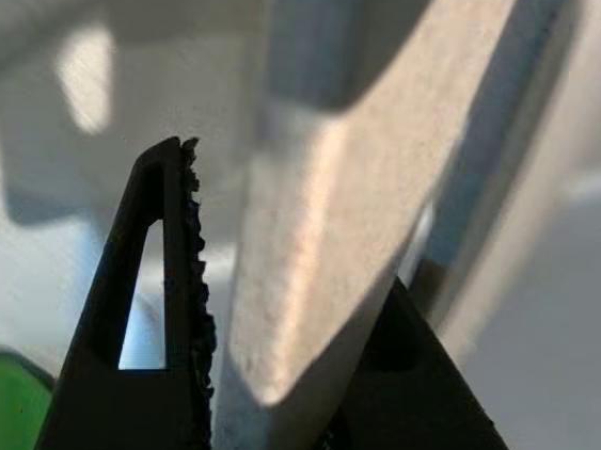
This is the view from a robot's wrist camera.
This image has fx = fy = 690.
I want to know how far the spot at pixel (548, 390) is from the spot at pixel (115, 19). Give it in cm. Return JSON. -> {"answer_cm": 23.5}
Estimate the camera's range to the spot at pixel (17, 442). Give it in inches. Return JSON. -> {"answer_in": 14.9}
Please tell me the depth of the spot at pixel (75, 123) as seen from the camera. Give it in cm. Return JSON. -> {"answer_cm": 26.7}
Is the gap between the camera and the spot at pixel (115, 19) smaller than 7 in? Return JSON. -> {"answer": false}
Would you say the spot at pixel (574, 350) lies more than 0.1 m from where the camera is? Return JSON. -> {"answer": true}
